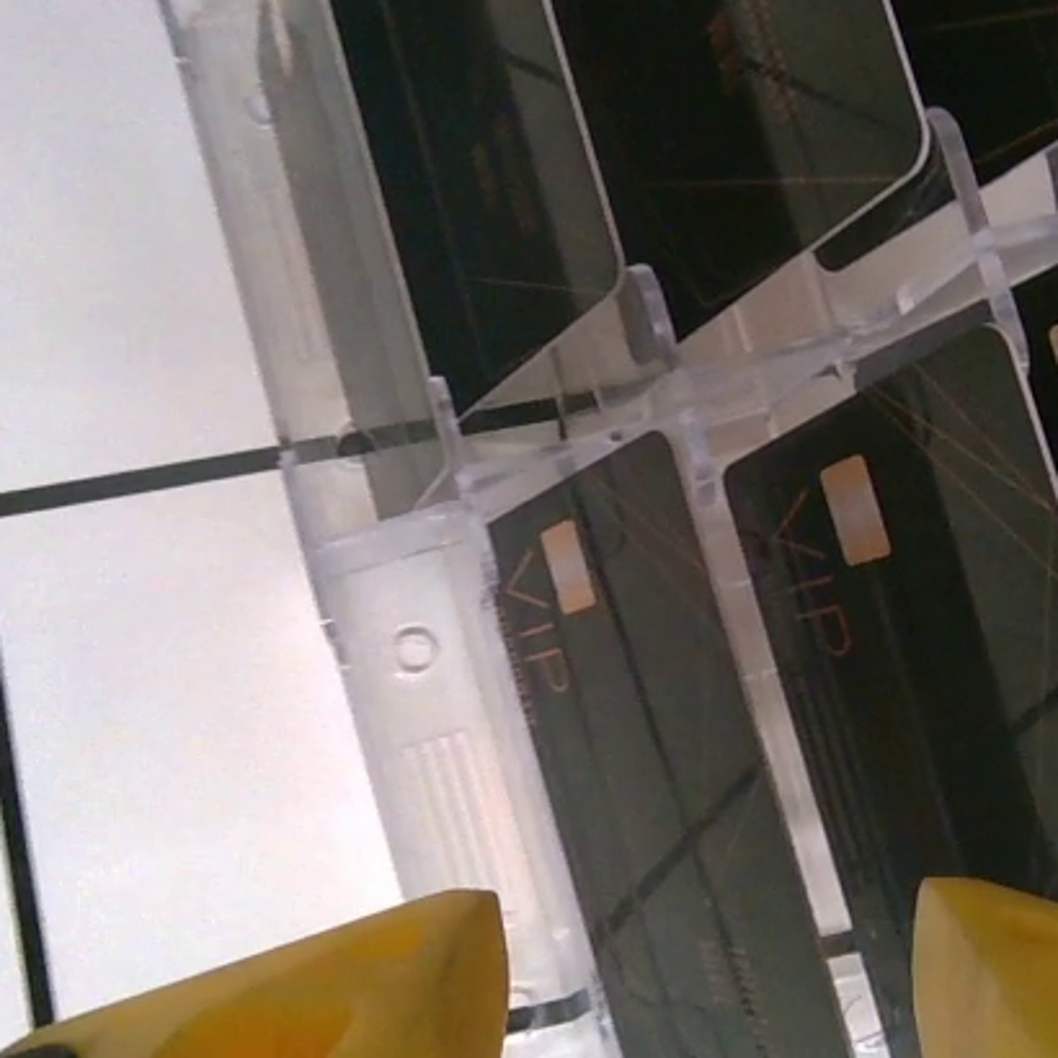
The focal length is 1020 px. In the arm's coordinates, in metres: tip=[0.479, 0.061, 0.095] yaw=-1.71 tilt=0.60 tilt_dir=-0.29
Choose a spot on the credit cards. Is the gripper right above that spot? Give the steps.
Credit cards: pixel (674, 785)
Going straight down, the gripper lands at: (654, 828)
Offset right in the picture: about -0.001 m
Offset up in the picture: about 0.011 m
Picture right, in the arm's axes = (cos(yaw), sin(yaw)) = (cos(-1.71), sin(-1.71)) = (-0.139, -0.990)
Picture up, in the arm's axes = (-sin(yaw), cos(yaw)) = (0.990, -0.139)
Move = offset right * picture right + offset up * picture up = -0.001 * (-0.139, -0.990) + 0.011 * (0.990, -0.139) = (0.011, -0.001) m
Goal = tip + move = (0.479, 0.061) + (0.011, -0.001) = (0.490, 0.060) m
Distance to move = sqrt(0.011^2 + (-0.001)^2) = 0.011 m
Lined up (within 0.02 m)? 0.011 < 0.02, so yes
